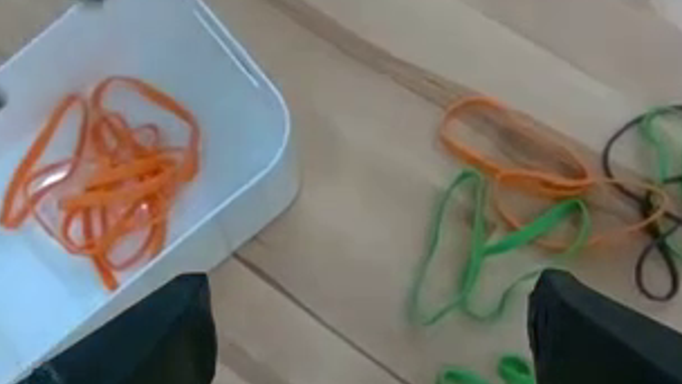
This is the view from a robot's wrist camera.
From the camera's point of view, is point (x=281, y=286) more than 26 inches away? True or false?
False.
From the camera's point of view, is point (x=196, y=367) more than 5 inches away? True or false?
False.
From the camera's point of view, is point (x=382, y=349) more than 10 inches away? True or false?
True.
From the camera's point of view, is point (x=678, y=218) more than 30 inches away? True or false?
False.
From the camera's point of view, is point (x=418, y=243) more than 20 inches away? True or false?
False.
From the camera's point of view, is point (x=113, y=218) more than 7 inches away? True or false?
True.
